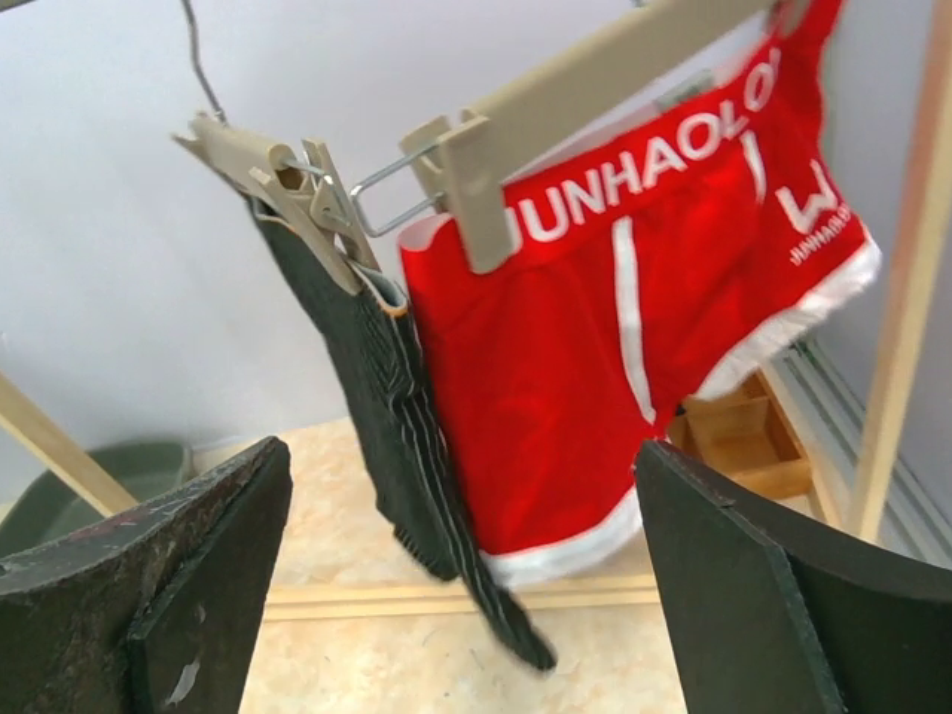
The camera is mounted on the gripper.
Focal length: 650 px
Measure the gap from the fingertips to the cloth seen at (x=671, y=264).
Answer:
7.1 inches
